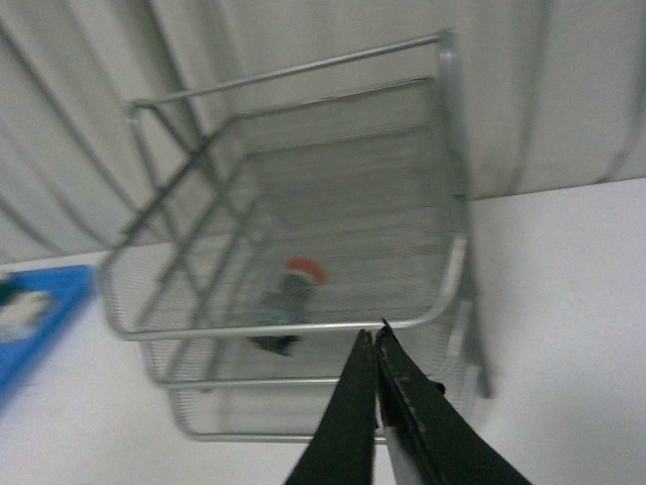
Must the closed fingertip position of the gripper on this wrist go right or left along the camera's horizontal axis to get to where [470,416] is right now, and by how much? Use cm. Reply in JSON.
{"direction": "right", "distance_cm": 11.0}

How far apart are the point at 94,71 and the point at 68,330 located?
340mm

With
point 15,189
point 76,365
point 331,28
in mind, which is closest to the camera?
point 331,28

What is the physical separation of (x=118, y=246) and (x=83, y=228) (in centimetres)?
43.6

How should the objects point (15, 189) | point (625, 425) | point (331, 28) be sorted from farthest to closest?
1. point (15, 189)
2. point (331, 28)
3. point (625, 425)

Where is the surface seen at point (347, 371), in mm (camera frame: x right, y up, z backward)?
(5, -25, -81)

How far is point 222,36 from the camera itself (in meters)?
0.429

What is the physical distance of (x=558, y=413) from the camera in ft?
1.003

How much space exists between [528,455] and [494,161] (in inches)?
14.07

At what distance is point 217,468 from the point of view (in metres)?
0.348

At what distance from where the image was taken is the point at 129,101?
50.2 centimetres

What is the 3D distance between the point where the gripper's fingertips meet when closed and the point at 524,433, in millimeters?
275

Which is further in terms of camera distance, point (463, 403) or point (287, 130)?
point (287, 130)

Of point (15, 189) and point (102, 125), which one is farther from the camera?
point (15, 189)

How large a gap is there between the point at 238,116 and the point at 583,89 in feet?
1.300

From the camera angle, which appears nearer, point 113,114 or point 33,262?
point 113,114

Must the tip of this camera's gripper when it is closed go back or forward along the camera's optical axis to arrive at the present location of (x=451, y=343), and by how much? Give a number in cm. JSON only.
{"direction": "forward", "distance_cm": 19.7}

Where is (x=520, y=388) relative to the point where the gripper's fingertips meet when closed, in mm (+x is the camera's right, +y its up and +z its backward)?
(153, -93, -225)

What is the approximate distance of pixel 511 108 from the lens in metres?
0.467

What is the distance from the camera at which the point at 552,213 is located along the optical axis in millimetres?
459

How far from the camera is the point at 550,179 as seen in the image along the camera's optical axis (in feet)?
1.633

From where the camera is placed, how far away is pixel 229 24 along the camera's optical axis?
1.384 feet

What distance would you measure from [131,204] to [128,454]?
1.249ft

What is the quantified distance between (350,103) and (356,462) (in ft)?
1.477

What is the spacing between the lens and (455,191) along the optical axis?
25.8 centimetres

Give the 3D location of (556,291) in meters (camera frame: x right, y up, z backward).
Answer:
(0.224, -0.042, -0.384)

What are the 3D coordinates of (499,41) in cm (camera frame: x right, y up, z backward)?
(18.1, 21.2, -41.1)
